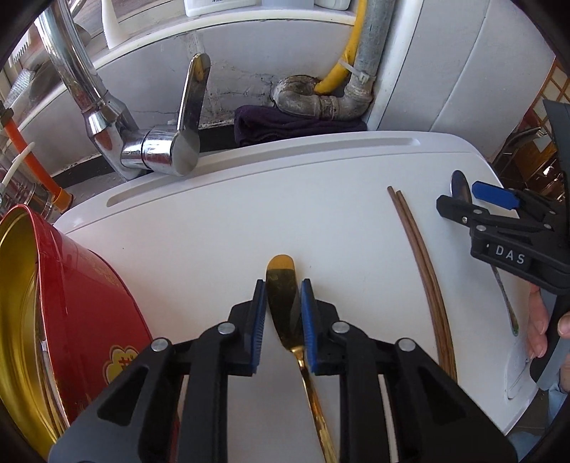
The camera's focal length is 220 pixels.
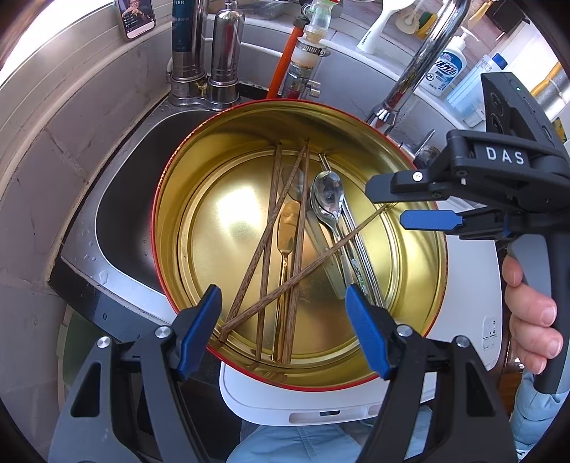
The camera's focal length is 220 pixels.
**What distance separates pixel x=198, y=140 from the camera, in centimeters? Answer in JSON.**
{"result_cm": 17.0}

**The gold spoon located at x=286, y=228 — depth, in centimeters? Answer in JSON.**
{"result_cm": 23.0}

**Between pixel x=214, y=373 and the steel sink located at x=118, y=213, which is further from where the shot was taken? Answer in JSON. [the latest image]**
{"result": "steel sink located at x=118, y=213"}

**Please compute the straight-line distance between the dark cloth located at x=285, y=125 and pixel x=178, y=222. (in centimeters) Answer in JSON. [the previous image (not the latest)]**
{"result_cm": 16.6}

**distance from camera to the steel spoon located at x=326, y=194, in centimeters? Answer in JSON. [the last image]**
{"result_cm": 24.7}

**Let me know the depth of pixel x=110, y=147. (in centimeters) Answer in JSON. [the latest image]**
{"result_cm": 26.5}

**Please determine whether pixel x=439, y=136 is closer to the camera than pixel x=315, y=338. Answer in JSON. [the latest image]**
{"result": false}

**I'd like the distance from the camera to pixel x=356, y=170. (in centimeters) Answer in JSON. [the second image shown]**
{"result_cm": 28.3}

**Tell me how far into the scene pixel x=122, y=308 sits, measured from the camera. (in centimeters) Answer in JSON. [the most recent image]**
{"result_cm": 20.4}

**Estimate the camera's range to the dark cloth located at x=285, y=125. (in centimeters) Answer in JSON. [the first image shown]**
{"result_cm": 23.5}

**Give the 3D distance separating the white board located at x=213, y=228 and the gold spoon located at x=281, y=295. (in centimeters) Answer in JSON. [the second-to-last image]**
{"result_cm": 6.9}

